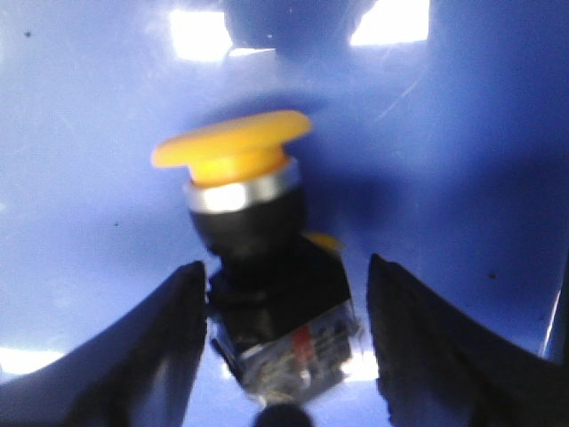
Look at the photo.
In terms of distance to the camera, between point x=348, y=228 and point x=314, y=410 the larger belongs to point x=314, y=410.
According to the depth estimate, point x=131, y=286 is 14.8 cm from the camera.
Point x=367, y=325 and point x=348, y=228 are 3.7 cm apart.
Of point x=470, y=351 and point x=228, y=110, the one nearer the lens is point x=470, y=351.
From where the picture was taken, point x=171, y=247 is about 14.2 cm away.
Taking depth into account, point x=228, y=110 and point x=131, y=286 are 7.0 cm apart.
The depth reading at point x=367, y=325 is 14.9 cm.
